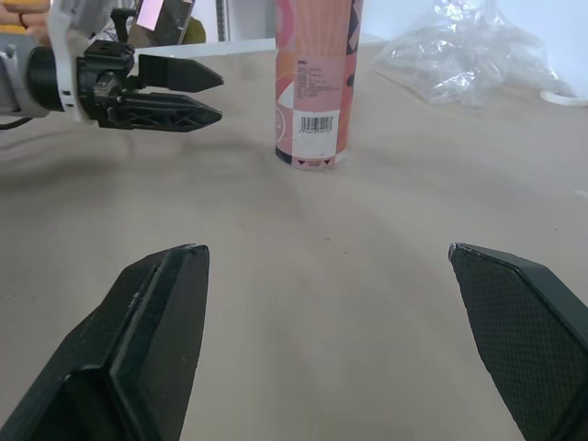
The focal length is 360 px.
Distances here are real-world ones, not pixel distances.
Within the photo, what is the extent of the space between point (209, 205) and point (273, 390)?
0.15 meters

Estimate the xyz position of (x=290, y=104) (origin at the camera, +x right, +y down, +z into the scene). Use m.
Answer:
(-0.004, -0.095, 0.293)

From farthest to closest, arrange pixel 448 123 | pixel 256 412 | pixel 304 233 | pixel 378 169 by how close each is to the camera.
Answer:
pixel 448 123
pixel 378 169
pixel 304 233
pixel 256 412

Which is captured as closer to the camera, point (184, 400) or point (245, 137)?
point (184, 400)

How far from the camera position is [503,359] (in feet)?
0.25

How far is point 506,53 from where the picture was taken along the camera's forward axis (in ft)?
1.64

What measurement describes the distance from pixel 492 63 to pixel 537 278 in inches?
20.61

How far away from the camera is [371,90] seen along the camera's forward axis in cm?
49.7

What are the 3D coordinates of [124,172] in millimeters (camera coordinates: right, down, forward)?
(-140, -40, 292)

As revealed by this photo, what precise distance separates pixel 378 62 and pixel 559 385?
2.059ft

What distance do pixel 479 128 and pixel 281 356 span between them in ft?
1.23

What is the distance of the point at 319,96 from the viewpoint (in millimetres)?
286

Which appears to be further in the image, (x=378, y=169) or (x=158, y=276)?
(x=378, y=169)

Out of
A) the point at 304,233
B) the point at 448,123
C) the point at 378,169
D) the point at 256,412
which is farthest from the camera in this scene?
the point at 448,123

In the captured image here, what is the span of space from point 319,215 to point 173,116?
0.14 metres

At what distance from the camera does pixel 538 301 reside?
0.07 meters

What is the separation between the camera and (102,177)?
0.931 feet

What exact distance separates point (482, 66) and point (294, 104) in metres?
0.35

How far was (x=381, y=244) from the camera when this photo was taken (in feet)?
0.79

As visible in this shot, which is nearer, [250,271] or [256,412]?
[256,412]

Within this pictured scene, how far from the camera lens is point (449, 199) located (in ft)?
0.95

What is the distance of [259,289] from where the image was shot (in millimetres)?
201

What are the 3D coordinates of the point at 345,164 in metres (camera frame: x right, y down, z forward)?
(0.046, -0.052, 0.332)
